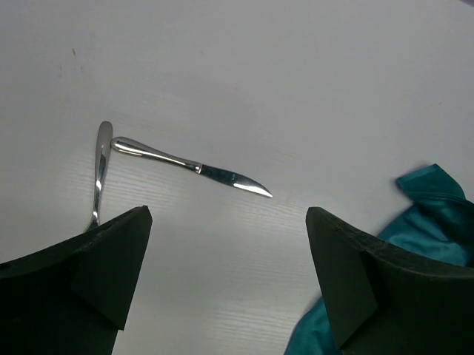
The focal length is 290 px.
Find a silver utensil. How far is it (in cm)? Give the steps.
Position in the image: (122, 144)
Edges: (112, 141), (267, 189)
Size in pixels = sqrt((267 - 112)^2 + (189 - 141)^2) = 162 px
Real size: about 18.3 cm
Depth = focal length * real size / size in pixels = 290 * 18.3 / 162 = 32.8 cm
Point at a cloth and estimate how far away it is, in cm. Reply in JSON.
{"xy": [432, 229], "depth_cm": 38.2}
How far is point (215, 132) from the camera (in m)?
0.342
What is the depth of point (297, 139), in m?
0.369
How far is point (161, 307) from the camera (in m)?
0.305
